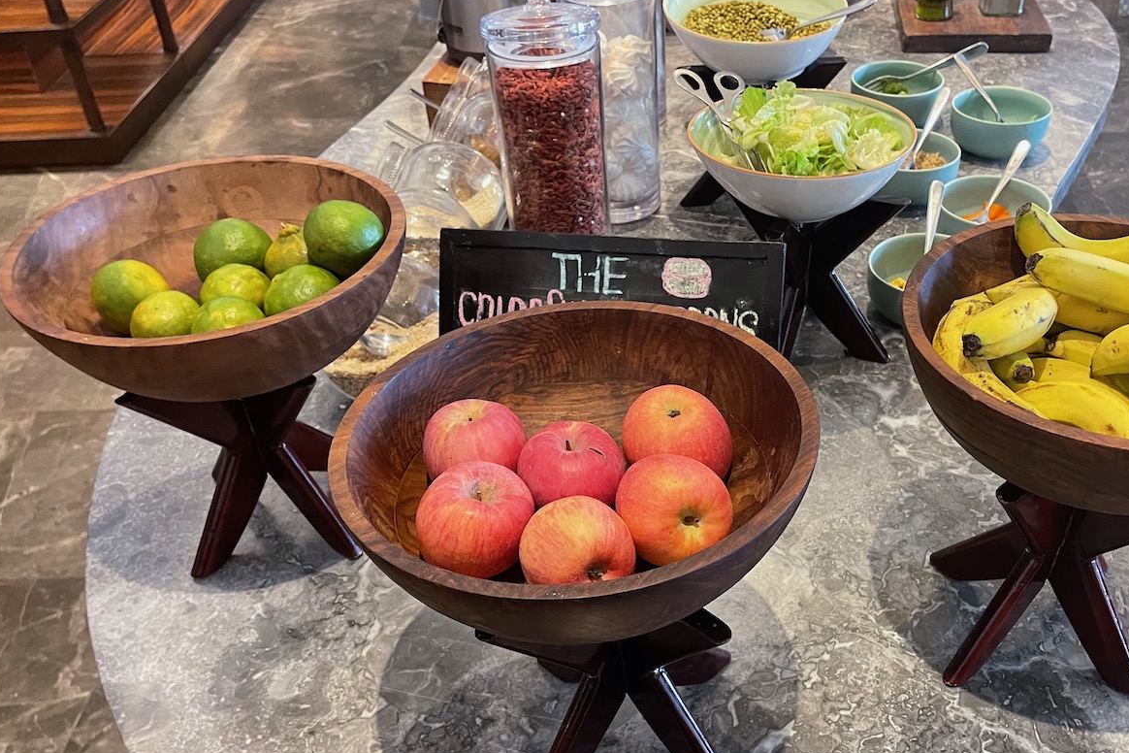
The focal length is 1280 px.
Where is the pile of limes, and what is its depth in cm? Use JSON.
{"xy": [240, 275], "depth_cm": 110.1}
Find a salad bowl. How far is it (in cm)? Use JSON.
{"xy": [804, 162], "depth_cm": 125.9}
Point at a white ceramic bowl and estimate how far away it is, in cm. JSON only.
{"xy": [790, 185], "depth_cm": 122.3}
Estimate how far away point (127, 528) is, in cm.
121.0
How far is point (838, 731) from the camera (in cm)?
102.1
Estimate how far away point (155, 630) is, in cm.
110.7
